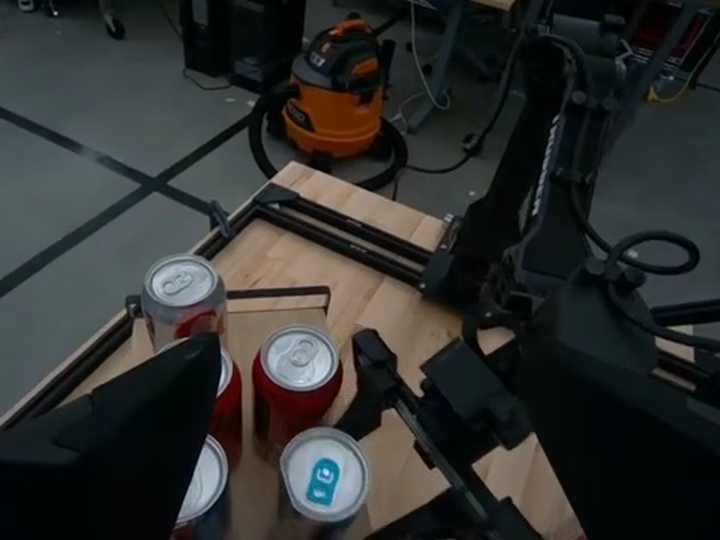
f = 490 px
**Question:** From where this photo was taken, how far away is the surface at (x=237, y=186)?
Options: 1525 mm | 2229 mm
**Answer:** 2229 mm

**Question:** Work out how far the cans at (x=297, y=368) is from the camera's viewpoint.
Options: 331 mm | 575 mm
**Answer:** 331 mm

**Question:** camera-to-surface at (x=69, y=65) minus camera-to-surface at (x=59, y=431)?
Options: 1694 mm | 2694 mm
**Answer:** 2694 mm

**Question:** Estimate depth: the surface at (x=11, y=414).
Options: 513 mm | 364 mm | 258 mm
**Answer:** 513 mm

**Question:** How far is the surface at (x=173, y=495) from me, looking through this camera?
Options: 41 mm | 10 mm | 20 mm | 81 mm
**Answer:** 81 mm

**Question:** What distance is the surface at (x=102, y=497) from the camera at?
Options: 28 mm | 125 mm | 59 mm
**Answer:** 59 mm

